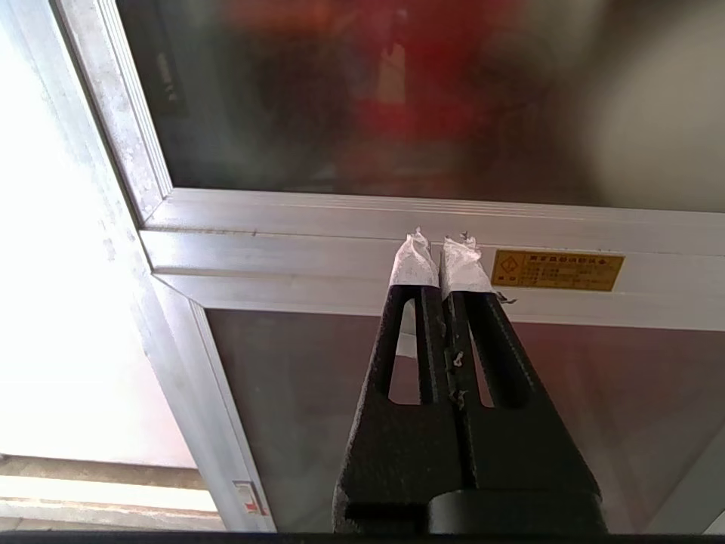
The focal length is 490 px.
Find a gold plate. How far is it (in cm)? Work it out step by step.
Location: (557, 270)
Edges: (492, 267), (619, 272)
Span in the image = sqrt((619 - 492)^2 + (272 - 267)^2) = 127 px
True span: about 10.2 cm
Depth = focal length * true span / span in the image = 490 * 10.2 / 127 = 39.4 cm
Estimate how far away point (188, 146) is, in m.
0.339
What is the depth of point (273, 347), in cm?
46.8
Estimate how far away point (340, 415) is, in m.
0.541
